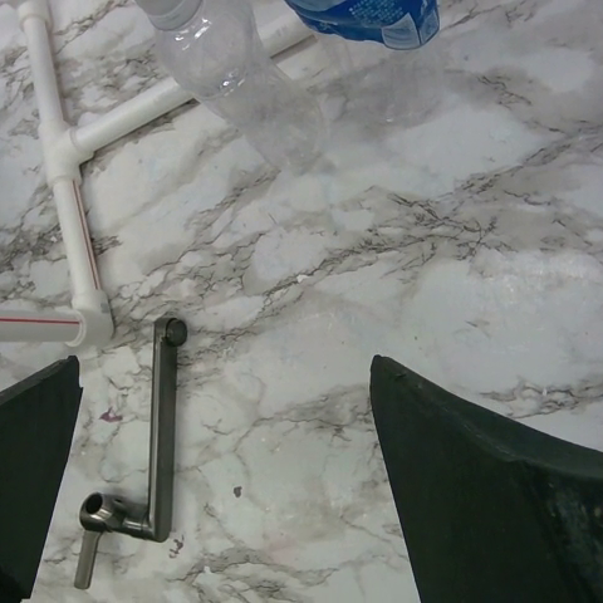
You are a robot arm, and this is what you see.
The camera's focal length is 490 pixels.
(1) How far is it from the fingertips to the white cap (millimeters)?
Solution: 187
(2) What is the Euclidean distance from the gripper fingertips to the blue label at pixel (396,24) (millimeters)?
Solution: 218
(3) The bottle at pixel (209,47) sideways from the fingers: how far (millimeters)?
Solution: left: 11
(4) Along the tool's pointing axis, how far past the tip is the bottle at pixel (209,47) (millimeters)?
Solution: 193
